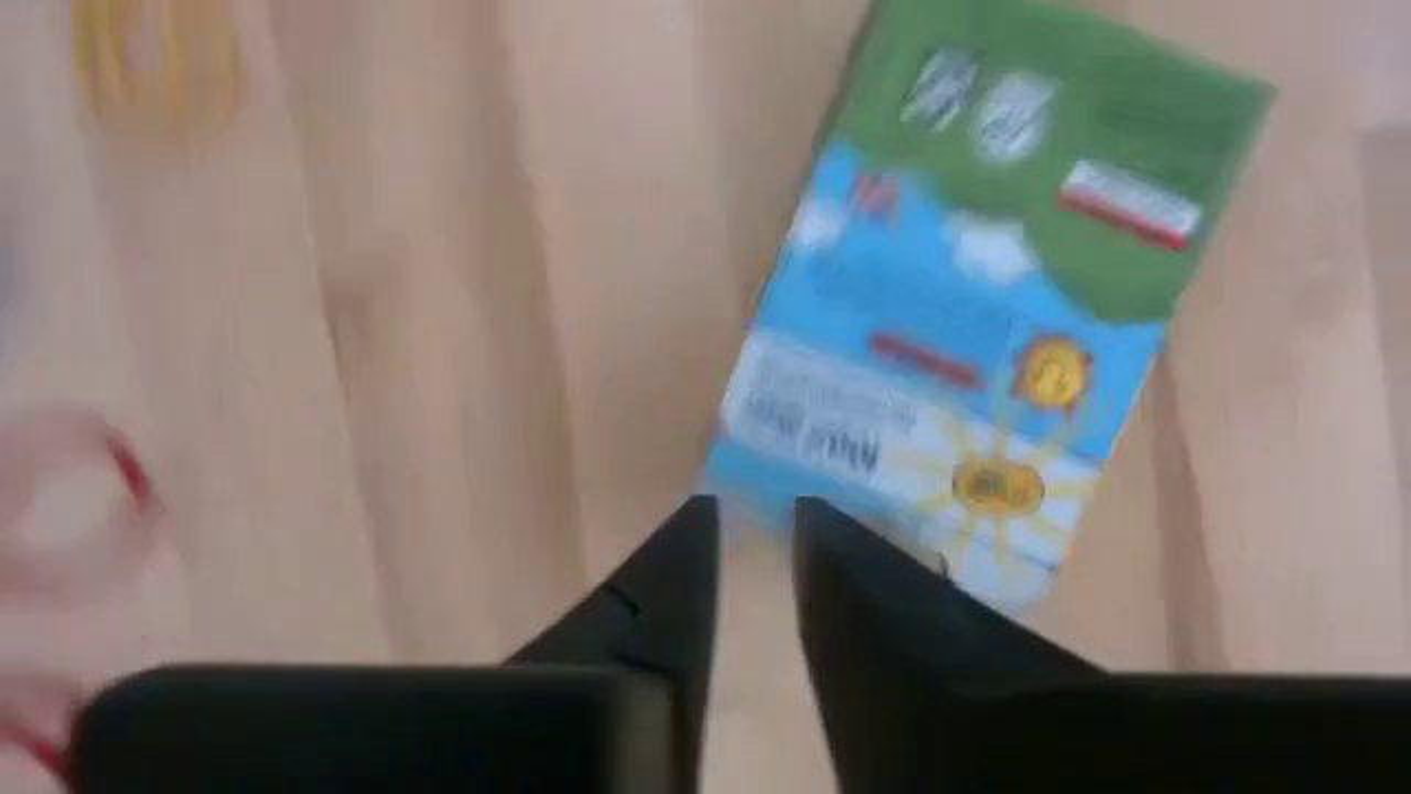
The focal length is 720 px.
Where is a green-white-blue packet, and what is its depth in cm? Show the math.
Position in the image: (968, 309)
Edges: (792, 217), (1157, 355)
Apparent size = √((1157 − 792)² + (355 − 217)²) = 390 px
Actual size ≈ 7.1 cm
Distance from the camera = focal length × actual size / apparent size = 720 × 7.1 / 390 = 13.1 cm
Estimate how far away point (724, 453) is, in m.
0.133
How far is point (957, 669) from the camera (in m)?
0.058
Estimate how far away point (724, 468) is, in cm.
13.3
